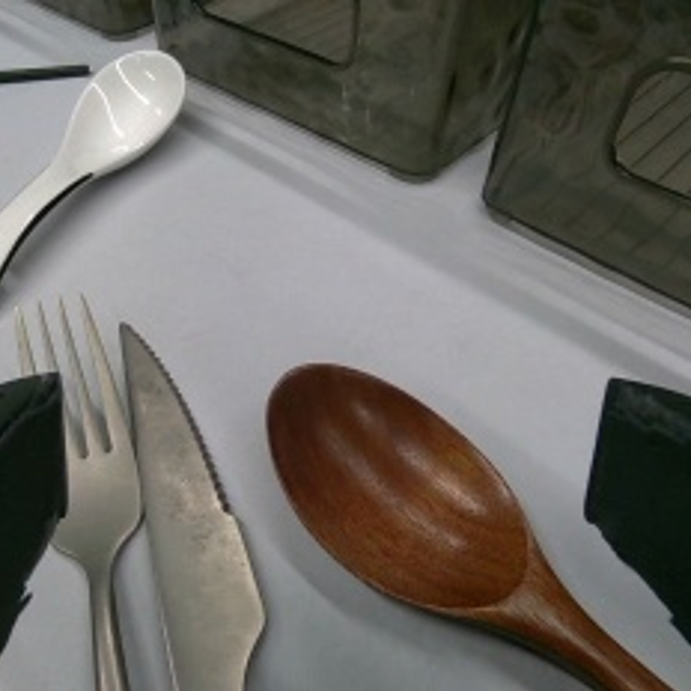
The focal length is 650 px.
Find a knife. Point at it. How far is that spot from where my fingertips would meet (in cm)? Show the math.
Where the fingertips would meet: pixel (312, 395), depth ~ 11.2 cm
Knife: pixel (212, 603), depth ~ 13.4 cm
Ahead = object depth - fingertip depth = 13.4 - 11.2 = 2.2 cm
Right of the fingertips ~ -1.9 cm
Down from the fingertips ~ 4.4 cm
Straight-line distance = sqrt(ahead**2 + right**2 + down**2) = sqrt(2.2**2 + (-1.9)**2 + 4.4**2) = 5.3 cm
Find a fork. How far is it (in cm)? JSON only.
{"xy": [102, 519], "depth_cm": 14.7}
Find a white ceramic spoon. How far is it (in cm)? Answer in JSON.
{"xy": [129, 108], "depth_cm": 24.2}
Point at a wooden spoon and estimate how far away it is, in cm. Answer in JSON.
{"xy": [403, 501], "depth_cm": 13.7}
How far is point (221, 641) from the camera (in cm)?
12.9
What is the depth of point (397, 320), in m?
0.186
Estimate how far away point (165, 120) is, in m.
0.237
